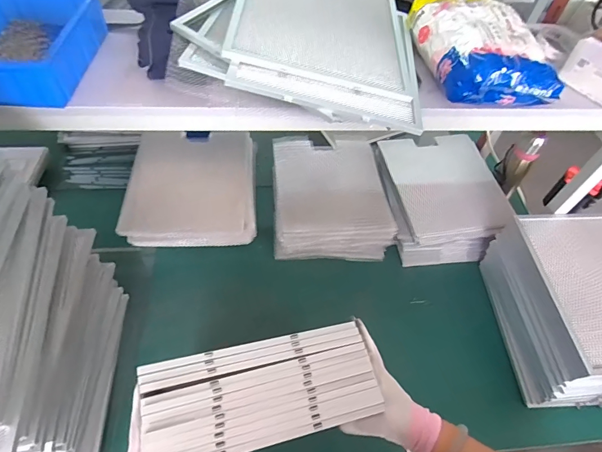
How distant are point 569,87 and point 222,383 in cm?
75.4

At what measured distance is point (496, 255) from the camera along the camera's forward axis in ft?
2.81

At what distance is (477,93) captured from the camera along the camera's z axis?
53.3cm

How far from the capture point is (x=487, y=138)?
3.397ft

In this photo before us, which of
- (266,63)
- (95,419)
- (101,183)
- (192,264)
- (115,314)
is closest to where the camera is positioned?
(266,63)

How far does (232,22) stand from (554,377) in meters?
0.82

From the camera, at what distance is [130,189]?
0.91m

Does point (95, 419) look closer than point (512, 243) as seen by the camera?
Yes

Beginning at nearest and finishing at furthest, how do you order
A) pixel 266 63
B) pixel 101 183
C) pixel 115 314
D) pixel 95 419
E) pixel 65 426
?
1. pixel 266 63
2. pixel 65 426
3. pixel 95 419
4. pixel 115 314
5. pixel 101 183

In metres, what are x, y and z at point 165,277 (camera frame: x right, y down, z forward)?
(-0.319, 0.122, 0.895)

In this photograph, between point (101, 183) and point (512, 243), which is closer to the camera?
point (512, 243)

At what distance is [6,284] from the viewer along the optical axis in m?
0.49

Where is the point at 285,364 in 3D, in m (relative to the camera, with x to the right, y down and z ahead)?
(-0.019, 0.175, 0.471)

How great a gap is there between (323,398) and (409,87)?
0.46 m

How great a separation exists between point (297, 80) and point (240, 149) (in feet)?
1.60

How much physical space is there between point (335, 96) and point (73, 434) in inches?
26.87

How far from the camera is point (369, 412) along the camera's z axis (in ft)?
1.44

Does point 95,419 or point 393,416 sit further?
point 95,419

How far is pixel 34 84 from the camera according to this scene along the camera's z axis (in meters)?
0.52

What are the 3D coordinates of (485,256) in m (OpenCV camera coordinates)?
(0.455, 0.074, 0.902)

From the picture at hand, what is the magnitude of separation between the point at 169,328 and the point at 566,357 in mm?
812

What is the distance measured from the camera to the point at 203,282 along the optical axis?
3.047 feet

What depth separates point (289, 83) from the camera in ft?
1.69
